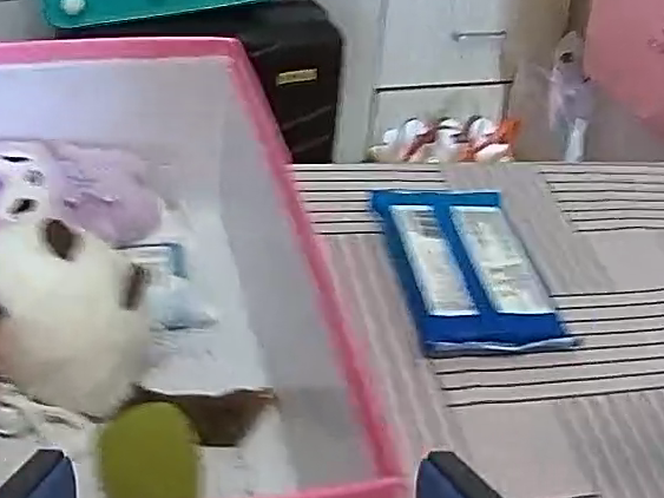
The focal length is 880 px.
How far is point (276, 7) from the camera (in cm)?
109.0
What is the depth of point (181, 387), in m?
0.391
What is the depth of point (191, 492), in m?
0.323
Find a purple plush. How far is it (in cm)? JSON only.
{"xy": [98, 188], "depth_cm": 42.7}
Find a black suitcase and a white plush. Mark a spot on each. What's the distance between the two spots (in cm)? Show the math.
Black suitcase: at (294, 45), depth ~ 105.7 cm
White plush: at (71, 327), depth ~ 34.2 cm
Gap across the image ~ 32.2 cm
Depth gap = 105.7 - 34.2 = 71.5 cm
Straight-line distance = sqrt(gap across the image**2 + depth gap**2) = sqrt(32.2**2 + 71.5**2) = 78.4 cm
